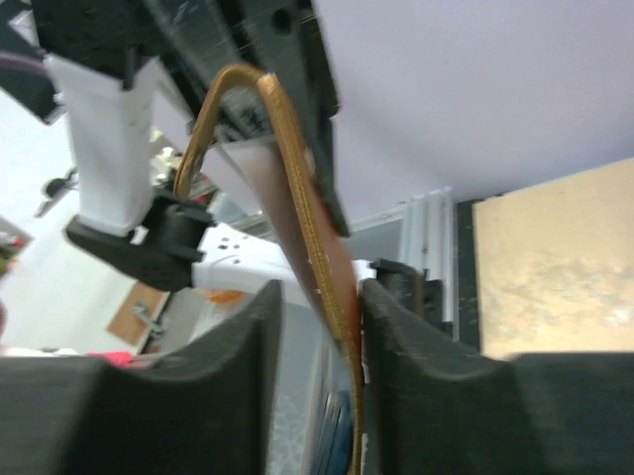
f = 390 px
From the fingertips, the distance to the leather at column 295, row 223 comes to 3.7cm.
